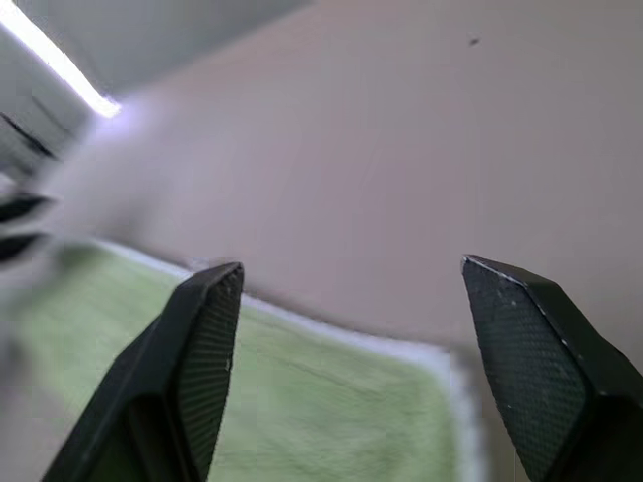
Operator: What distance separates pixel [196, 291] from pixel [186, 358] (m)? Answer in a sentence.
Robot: The direct distance between pixel [196, 291] and pixel [186, 358] works out to 0.016 meters.
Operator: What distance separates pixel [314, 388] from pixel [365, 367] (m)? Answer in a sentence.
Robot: The direct distance between pixel [314, 388] and pixel [365, 367] works out to 0.026 meters.
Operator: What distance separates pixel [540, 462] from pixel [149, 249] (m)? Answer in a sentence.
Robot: The direct distance between pixel [540, 462] and pixel [149, 249] works out to 0.354 meters.
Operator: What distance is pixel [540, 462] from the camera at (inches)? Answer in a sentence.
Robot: The camera is separated from pixel [540, 462] by 2.6 inches.
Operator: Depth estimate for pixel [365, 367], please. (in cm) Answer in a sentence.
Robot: Pixel [365, 367] has a depth from the camera of 17.6 centimeters.
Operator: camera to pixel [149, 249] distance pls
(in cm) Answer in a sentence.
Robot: The distance between the lens and pixel [149, 249] is 36.3 centimeters.
